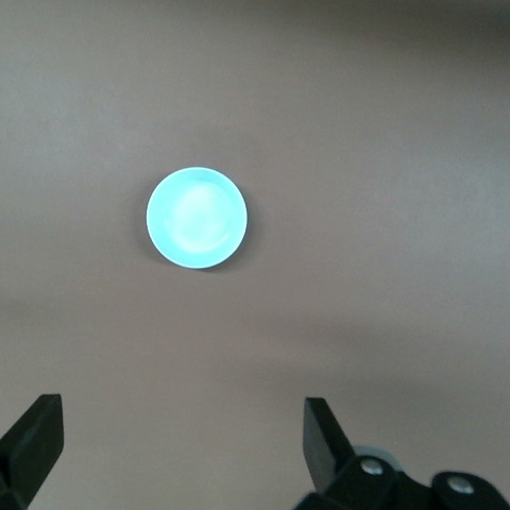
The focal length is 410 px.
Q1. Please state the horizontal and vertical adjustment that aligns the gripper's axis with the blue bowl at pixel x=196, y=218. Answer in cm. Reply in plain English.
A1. It's 0.9 centimeters left and 6.6 centimeters up.

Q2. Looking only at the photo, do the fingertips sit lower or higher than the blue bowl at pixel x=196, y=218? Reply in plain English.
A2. In the photo, the fingertips appear lower than the blue bowl at pixel x=196, y=218.

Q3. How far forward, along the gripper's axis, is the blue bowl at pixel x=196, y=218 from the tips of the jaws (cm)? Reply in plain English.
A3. 37.5 centimeters along the approach axis.

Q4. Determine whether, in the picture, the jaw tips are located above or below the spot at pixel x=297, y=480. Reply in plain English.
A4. In the picture, the jaw tips are above the spot at pixel x=297, y=480.

